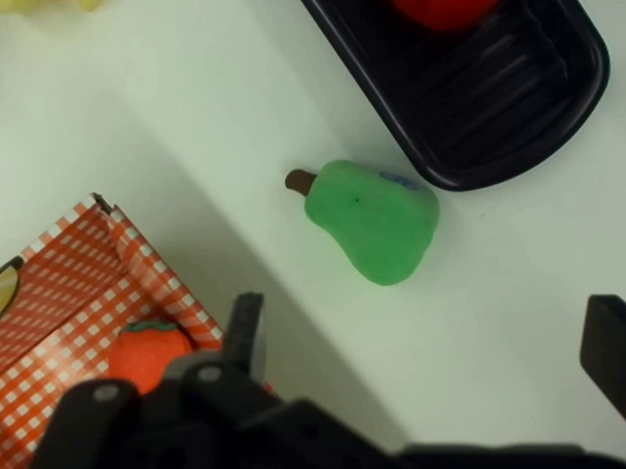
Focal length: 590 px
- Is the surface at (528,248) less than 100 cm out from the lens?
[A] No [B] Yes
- [B] Yes
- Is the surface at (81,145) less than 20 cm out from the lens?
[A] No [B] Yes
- [A] No
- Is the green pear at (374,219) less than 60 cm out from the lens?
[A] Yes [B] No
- [A] Yes
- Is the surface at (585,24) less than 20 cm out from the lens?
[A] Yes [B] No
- [B] No
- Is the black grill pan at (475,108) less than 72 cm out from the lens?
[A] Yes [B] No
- [A] Yes
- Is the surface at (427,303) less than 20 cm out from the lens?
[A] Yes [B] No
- [B] No
